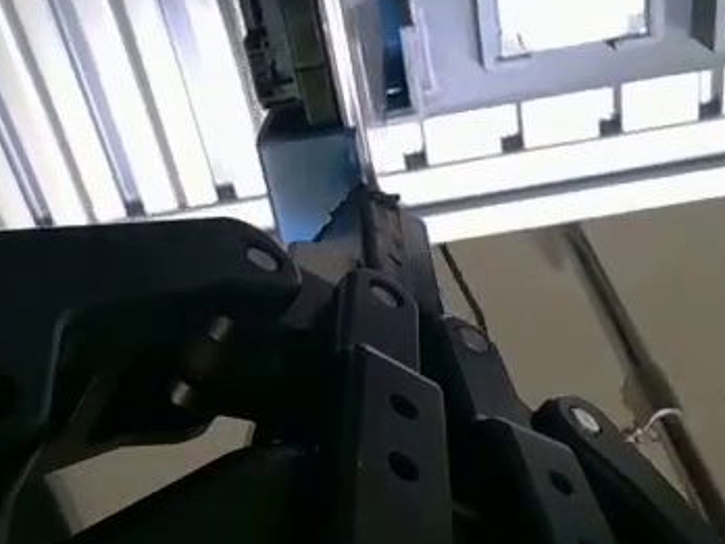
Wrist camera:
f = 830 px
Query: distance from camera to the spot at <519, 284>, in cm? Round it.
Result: Around 127 cm.
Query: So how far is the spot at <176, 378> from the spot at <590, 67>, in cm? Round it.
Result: Best guess: 24 cm.
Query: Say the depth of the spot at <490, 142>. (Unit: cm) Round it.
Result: I'd estimate 33 cm.
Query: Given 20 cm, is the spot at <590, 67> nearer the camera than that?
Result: no
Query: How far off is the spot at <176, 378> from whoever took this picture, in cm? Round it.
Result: The depth is 11 cm.
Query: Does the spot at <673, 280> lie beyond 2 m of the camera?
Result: no
